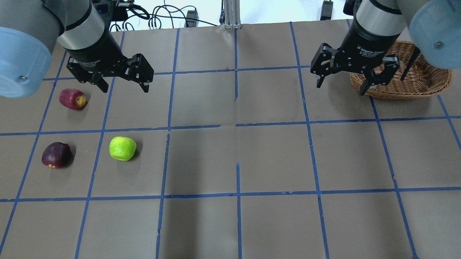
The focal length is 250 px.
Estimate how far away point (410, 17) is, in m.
0.275
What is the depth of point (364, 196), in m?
0.765
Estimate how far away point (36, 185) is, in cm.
83.4
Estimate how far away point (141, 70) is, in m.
0.476
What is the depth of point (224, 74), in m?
0.978
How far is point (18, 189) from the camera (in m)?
0.830
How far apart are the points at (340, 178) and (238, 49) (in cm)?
62.2
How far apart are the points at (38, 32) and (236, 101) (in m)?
0.691
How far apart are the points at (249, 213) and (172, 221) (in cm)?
23.4
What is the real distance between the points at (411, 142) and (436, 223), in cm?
25.1
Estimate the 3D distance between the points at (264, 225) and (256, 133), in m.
0.296
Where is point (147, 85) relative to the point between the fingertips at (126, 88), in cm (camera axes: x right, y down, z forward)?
5.5, -0.2, -2.5
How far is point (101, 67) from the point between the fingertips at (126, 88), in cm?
12.9
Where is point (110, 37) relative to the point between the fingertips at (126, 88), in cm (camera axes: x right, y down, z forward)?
3.2, -6.1, -14.2
